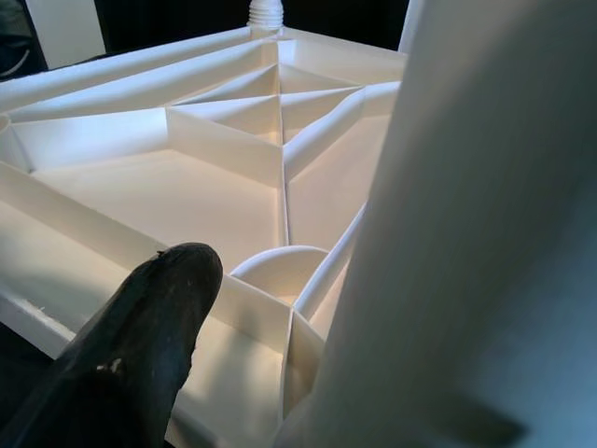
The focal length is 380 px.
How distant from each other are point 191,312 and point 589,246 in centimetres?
8.1

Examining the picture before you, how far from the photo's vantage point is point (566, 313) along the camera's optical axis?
73 mm

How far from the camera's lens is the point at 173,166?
234 millimetres

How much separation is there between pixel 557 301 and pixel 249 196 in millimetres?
170

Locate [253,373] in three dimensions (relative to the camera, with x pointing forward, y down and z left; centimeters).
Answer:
(12.7, 5.3, 1.5)

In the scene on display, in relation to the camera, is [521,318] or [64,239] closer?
[521,318]

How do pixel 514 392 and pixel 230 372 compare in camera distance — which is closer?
pixel 514 392

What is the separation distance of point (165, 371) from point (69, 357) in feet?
0.052

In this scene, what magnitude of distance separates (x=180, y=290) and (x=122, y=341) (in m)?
0.016

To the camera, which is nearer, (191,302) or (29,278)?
(191,302)

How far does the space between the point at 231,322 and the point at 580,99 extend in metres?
0.123

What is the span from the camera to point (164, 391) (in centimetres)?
6.7

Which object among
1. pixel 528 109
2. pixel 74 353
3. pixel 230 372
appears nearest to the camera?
pixel 74 353

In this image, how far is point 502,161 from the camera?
3.48 inches

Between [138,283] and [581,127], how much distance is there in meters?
0.095

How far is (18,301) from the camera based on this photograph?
13.8 cm

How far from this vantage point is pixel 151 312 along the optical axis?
0.222 feet

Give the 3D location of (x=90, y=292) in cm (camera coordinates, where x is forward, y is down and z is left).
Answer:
(15.2, 3.0, 8.5)

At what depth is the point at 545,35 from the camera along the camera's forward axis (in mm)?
86

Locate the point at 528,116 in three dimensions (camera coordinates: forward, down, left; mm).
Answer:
(85, -23, -53)

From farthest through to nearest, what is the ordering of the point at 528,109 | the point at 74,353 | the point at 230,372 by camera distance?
the point at 230,372
the point at 528,109
the point at 74,353

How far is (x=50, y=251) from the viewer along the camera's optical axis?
0.167 m

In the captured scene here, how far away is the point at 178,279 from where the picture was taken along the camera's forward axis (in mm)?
78
